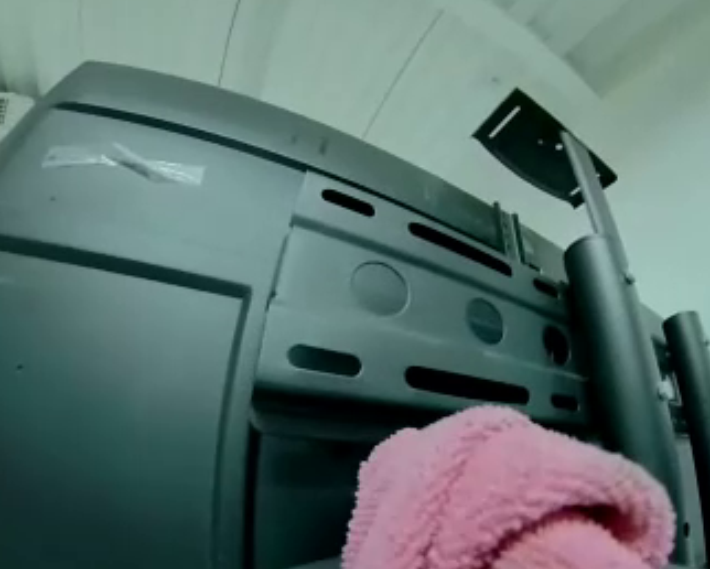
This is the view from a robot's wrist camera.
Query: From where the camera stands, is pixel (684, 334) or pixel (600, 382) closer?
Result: Pixel (600, 382)
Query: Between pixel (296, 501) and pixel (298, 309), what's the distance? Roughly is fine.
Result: 12 centimeters
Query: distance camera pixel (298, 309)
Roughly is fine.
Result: 15 centimeters
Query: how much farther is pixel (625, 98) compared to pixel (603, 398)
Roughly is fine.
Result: 86 centimeters
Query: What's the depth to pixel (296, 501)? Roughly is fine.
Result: 17 centimeters
